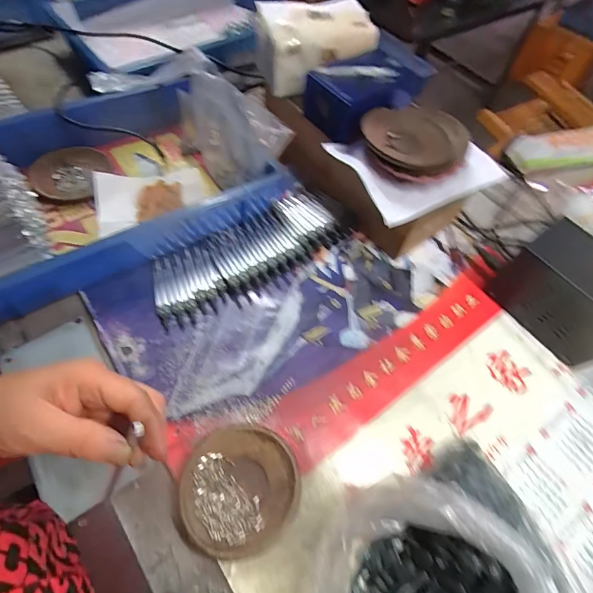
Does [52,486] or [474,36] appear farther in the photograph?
[474,36]

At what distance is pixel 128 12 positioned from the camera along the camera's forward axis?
0.733 m

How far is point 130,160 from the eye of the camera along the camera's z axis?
0.571m

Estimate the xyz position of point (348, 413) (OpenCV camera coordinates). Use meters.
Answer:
(0.059, 0.134, 0.413)

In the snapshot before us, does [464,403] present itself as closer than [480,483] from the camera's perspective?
No

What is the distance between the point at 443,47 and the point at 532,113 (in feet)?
2.004

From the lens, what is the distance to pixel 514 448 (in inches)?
16.06

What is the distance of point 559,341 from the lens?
0.449 m

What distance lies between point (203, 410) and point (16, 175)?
0.408 m

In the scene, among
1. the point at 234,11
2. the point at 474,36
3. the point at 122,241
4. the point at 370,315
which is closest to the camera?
the point at 122,241

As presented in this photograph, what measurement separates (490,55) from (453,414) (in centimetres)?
180.4

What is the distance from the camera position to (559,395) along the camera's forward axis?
444 millimetres

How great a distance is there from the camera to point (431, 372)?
17.57 inches

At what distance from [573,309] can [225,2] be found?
906 millimetres

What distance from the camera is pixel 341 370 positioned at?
0.438 meters

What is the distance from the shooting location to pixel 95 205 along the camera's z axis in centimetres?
51.7

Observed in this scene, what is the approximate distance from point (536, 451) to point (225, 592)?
1.172ft

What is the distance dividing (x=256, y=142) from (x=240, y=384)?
1.023ft

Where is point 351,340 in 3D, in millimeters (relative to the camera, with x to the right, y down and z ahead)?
(70, 56, 459)

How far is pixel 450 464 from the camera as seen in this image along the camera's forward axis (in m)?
0.366

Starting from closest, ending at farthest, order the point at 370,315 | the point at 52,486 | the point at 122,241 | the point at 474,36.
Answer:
the point at 52,486 → the point at 122,241 → the point at 370,315 → the point at 474,36

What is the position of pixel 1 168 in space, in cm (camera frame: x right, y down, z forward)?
(-38.1, -16.5, 46.6)

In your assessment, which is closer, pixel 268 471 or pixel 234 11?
pixel 268 471
